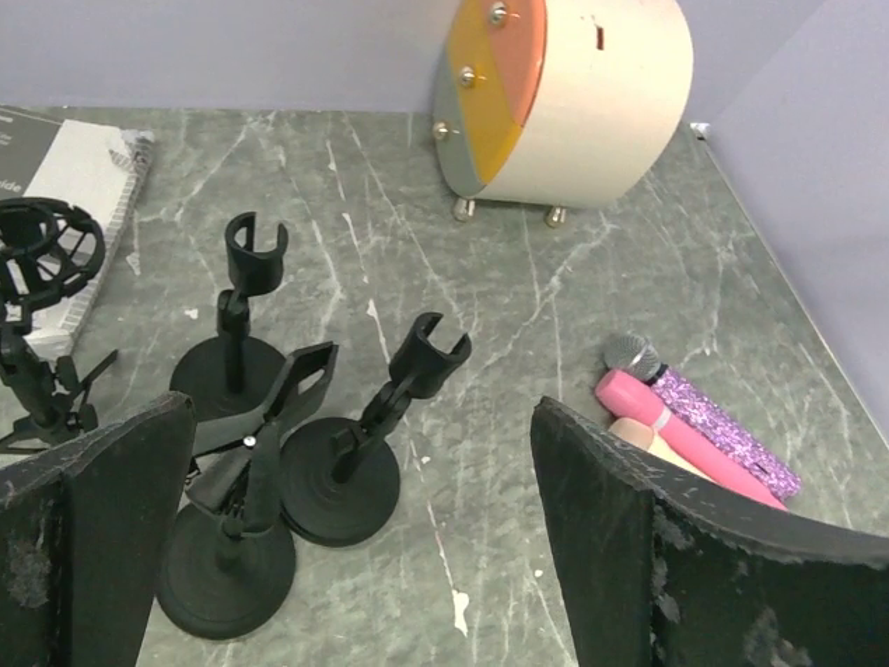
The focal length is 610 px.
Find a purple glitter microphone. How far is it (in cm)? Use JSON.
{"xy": [632, 355], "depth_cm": 63.5}
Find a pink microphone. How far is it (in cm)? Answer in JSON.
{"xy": [627, 397], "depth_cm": 61.5}
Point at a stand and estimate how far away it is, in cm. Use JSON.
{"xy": [343, 467], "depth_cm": 48.0}
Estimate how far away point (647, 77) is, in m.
0.559
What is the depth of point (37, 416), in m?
0.388
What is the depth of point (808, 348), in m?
0.776
